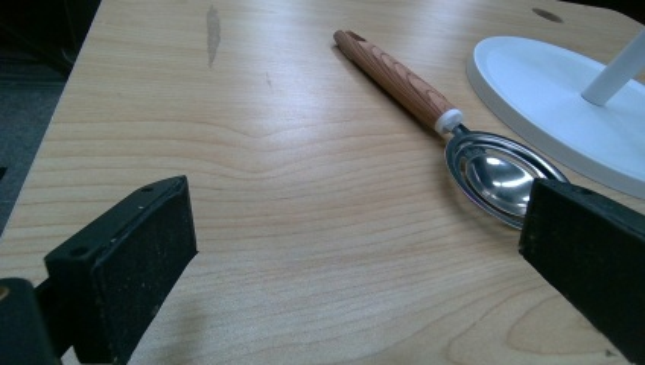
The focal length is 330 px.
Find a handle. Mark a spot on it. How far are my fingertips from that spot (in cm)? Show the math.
Where the fingertips would meet: at (352, 188), depth ≈ 11.2 cm
Handle: at (420, 98), depth ≈ 20.2 cm
Ahead = object depth - fingertip depth = 20.2 - 11.2 = 9.0 cm
Right of the fingertips ≈ 5.0 cm
Down from the fingertips ≈ -5.4 cm
Straight-line distance = sqrt(ahead^2 + right^2 + down^2) = sqrt(9.0^2 + 5.0^2 + (-5.4)^2) = 11.6 cm
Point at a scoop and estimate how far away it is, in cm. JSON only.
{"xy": [496, 166], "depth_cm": 18.0}
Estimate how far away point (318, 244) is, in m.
0.136
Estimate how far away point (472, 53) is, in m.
0.284
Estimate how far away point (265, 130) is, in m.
0.176
